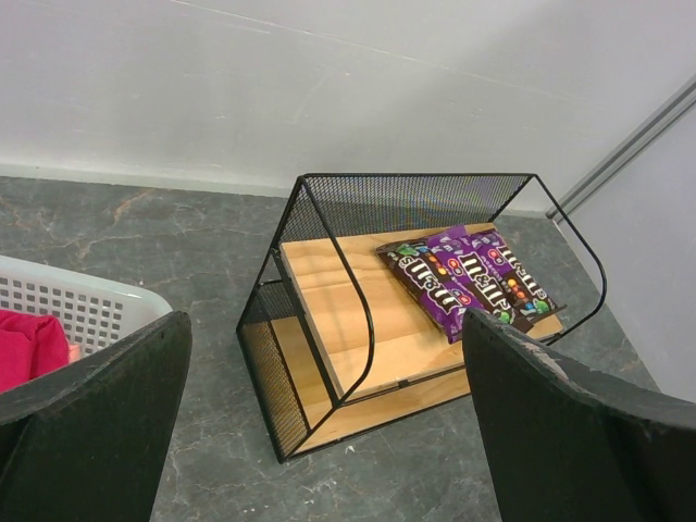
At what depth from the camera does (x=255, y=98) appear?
1.941ft

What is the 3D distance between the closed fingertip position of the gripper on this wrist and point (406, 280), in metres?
0.31

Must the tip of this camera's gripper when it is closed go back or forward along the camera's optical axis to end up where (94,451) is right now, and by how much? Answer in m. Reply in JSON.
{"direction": "back", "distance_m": 0.064}

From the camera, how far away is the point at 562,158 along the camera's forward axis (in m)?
0.87

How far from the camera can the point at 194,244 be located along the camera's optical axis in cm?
59.2

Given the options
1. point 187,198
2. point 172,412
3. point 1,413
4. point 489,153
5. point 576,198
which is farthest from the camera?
point 576,198

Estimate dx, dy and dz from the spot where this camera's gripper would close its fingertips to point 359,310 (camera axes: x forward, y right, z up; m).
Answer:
(0.269, 0.017, -0.025)

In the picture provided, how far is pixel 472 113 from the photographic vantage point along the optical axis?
0.72 meters

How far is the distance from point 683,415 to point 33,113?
637 mm

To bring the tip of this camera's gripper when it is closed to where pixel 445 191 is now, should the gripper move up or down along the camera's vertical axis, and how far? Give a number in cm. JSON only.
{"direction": "up", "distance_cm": 8.8}

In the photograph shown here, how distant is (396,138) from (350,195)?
34.3 centimetres

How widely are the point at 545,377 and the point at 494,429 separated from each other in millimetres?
35

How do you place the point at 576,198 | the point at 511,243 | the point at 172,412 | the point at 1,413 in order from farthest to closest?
the point at 576,198
the point at 511,243
the point at 172,412
the point at 1,413

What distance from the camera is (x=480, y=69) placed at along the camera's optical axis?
2.138ft

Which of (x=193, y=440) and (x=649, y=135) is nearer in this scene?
(x=193, y=440)

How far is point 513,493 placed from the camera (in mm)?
111

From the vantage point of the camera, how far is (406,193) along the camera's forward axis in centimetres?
44.4

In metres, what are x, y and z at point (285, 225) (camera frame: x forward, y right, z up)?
(0.414, -0.056, 0.031)

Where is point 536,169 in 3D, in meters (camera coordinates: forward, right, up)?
(0.879, 0.347, 0.170)

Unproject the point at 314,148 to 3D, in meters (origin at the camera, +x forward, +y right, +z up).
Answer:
(0.687, -0.049, 0.165)

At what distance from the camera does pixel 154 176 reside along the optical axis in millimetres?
628

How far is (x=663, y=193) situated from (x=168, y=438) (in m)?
0.94

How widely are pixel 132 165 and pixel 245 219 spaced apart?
0.535 feet

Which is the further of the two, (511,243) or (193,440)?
(511,243)

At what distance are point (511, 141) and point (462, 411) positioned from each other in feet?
1.49

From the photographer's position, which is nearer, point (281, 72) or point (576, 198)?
point (281, 72)

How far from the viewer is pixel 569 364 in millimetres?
100
